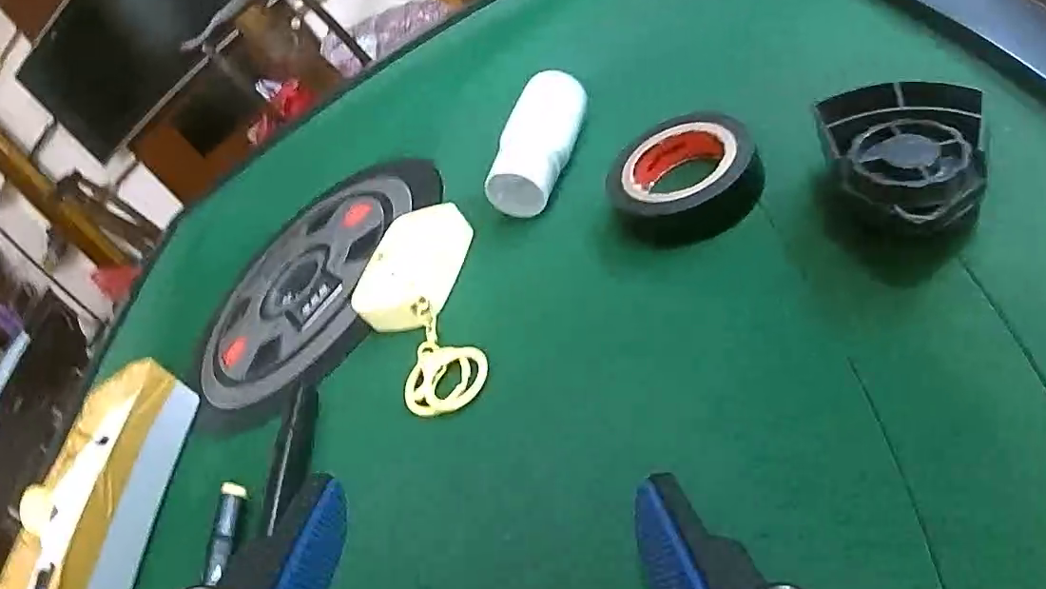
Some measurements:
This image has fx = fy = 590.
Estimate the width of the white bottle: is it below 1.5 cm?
No.
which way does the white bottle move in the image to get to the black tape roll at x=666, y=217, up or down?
Down.
